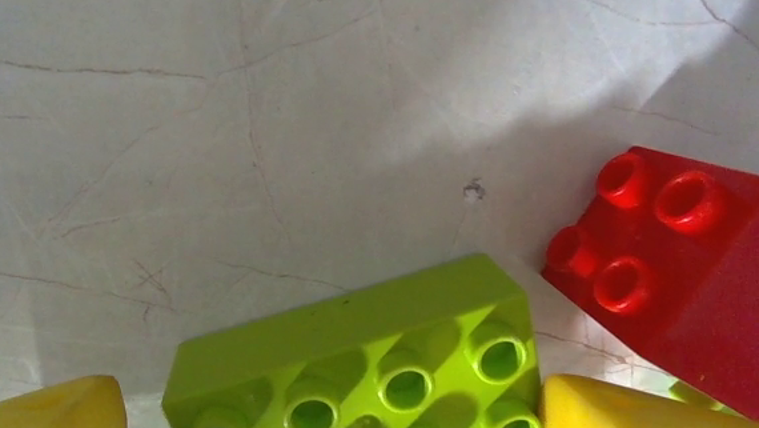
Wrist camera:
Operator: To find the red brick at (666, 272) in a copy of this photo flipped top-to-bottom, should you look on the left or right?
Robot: right
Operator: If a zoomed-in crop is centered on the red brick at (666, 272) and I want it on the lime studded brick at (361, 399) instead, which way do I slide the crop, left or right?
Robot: left
